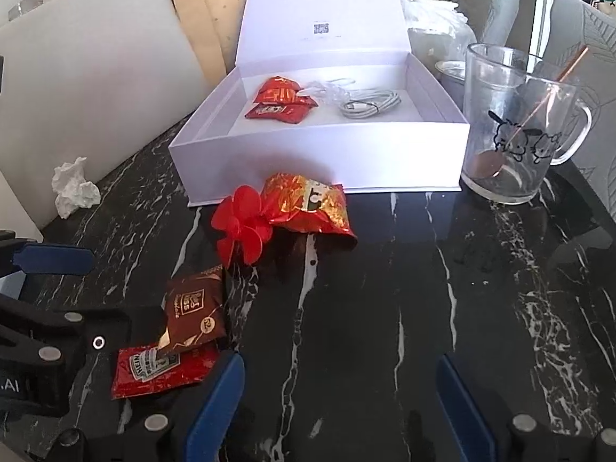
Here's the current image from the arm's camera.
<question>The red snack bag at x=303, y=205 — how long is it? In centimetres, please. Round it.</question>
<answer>I'd put the red snack bag at x=303, y=205 at 6 cm.</answer>
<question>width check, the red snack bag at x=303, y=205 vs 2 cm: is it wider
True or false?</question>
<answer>True</answer>
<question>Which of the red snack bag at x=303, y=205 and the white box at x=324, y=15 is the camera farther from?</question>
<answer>The white box is deeper.</answer>
